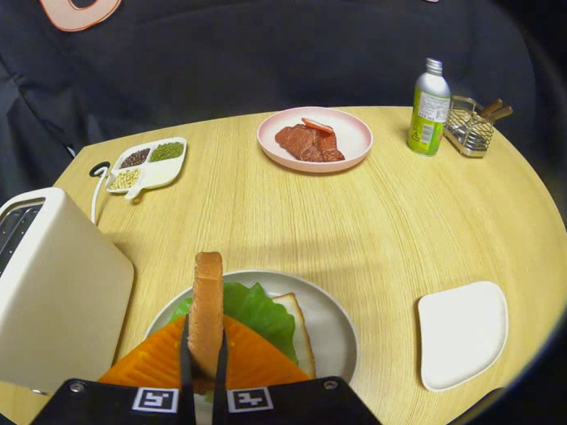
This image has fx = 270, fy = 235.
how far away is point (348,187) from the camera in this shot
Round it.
About 15 in
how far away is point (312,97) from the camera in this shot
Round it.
About 24 in
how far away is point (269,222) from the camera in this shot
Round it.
About 13 in
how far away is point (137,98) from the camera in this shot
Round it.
About 24 in
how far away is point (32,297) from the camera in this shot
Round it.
About 4 in
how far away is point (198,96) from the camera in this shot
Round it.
About 24 in
